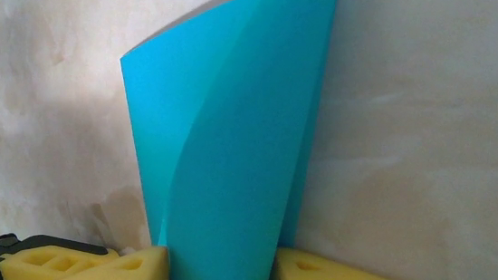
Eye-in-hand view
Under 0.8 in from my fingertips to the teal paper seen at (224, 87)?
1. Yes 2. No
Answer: 2
